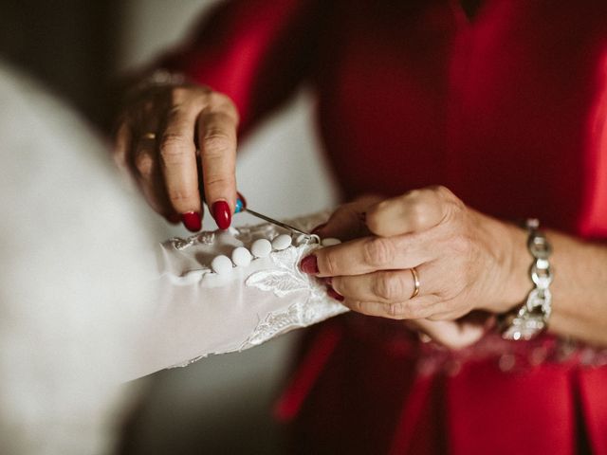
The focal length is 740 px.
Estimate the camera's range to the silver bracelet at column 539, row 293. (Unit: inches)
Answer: 17.7 in
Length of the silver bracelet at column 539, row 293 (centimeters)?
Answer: 7.2 cm
